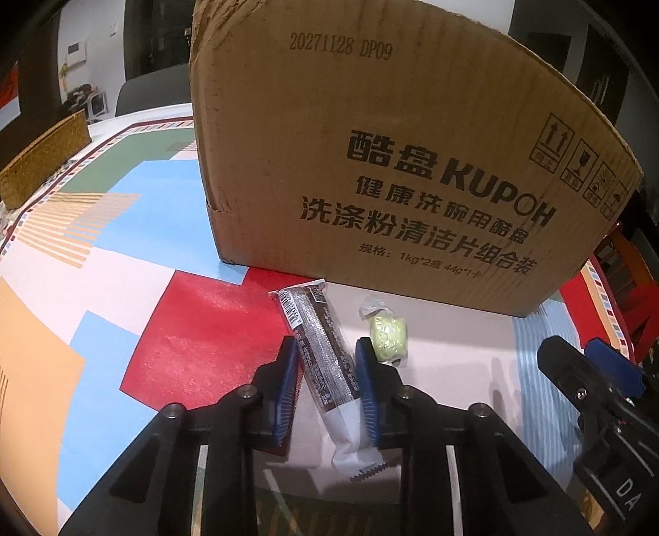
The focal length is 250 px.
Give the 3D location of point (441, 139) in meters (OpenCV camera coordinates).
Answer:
(0.041, -0.050, 0.074)

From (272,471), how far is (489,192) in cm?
15.3

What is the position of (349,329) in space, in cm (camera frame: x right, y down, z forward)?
(1.3, 2.7, 13.7)

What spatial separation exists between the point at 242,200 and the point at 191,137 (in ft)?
0.979

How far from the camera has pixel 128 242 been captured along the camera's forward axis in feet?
0.511

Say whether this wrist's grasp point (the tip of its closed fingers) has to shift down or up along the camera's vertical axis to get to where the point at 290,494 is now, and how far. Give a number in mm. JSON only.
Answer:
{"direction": "down", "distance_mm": 60}

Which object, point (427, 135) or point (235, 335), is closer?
point (427, 135)

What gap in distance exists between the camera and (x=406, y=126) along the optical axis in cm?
7.3

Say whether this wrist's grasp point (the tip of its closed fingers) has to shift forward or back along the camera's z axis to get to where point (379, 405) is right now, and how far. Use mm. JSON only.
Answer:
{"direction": "back", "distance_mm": 57}

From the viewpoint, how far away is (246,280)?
0.147 m

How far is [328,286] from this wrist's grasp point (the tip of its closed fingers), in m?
0.038

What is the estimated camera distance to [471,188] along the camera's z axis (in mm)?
86

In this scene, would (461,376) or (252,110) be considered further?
(461,376)

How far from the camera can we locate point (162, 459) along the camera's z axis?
1.71 inches

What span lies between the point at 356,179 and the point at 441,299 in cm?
9.8

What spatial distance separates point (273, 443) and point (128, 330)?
11.7cm

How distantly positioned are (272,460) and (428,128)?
14.8cm

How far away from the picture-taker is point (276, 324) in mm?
134

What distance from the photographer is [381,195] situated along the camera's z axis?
98 millimetres

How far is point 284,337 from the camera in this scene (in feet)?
0.378

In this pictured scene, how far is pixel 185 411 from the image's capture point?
0.211 ft

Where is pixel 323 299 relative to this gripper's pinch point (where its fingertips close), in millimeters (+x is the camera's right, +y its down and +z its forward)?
(-2, -25, 4)

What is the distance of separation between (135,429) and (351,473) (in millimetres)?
108

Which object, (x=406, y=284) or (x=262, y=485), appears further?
(x=406, y=284)

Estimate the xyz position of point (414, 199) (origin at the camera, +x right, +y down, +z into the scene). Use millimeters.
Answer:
(36, -33, 97)
